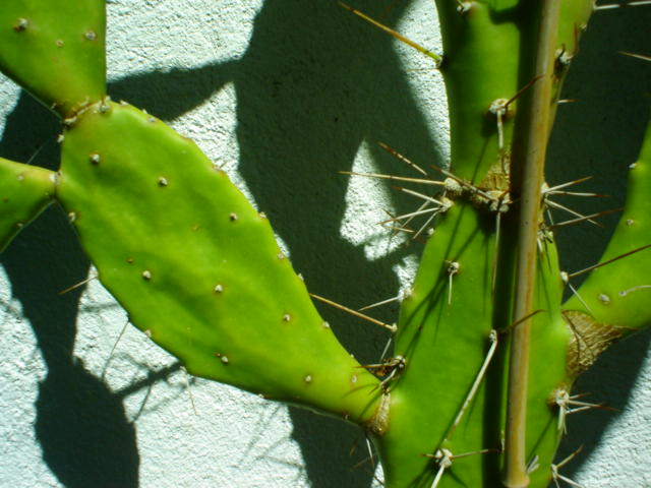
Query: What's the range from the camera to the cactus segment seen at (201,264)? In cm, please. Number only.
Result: 46.0
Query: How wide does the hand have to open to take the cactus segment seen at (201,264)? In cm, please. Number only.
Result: 8.1
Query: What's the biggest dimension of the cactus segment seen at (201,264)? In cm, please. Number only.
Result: 20.0
